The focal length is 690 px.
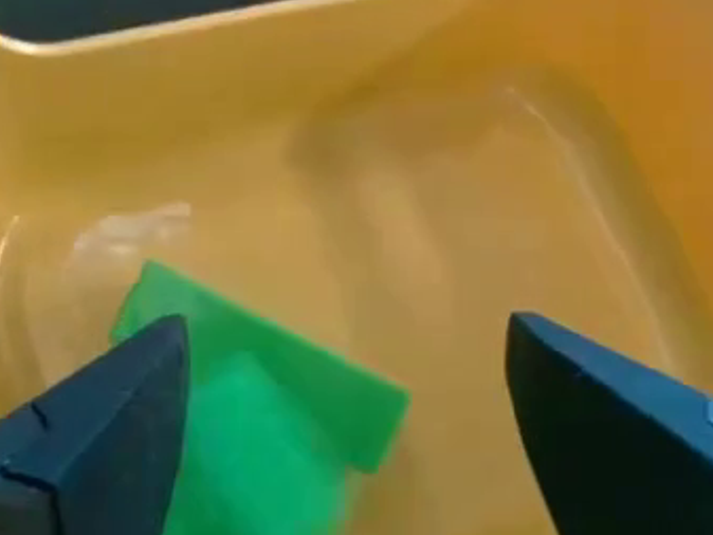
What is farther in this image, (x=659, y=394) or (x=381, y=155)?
(x=381, y=155)

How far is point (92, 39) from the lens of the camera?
0.442 ft

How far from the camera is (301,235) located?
0.19 m

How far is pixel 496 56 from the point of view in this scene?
20.2 centimetres

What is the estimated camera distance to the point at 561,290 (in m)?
0.21

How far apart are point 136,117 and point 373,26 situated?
63 mm

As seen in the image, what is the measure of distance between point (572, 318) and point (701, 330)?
35 millimetres

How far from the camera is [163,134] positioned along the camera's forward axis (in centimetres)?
17.4

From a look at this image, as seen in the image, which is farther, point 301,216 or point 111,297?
point 301,216

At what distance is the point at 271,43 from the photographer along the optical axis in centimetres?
15.8

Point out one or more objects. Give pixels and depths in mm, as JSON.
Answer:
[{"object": "yellow bin", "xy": [616, 161], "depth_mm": 210}, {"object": "green block", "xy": [259, 415], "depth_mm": 141}]

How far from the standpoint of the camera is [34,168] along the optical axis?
162 millimetres

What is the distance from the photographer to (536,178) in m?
0.21

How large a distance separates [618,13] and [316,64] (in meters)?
0.08

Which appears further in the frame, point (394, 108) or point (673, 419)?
point (394, 108)

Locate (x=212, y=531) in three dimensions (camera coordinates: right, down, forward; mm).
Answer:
(-28, 51, 132)

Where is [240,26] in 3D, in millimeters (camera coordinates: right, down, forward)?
(-26, -54, 148)

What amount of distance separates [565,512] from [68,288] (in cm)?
12.8
